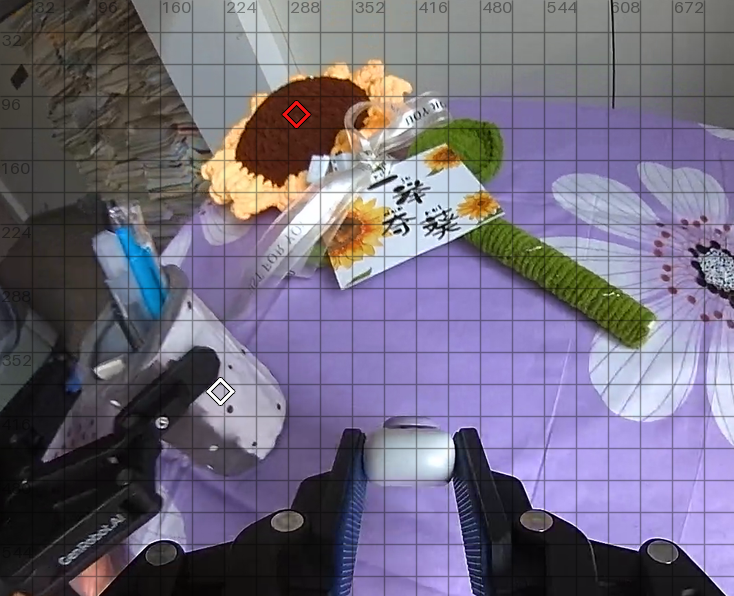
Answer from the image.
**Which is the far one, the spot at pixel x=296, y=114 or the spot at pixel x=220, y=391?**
spot at pixel x=296, y=114

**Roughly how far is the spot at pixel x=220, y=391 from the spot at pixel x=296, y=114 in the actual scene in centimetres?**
24

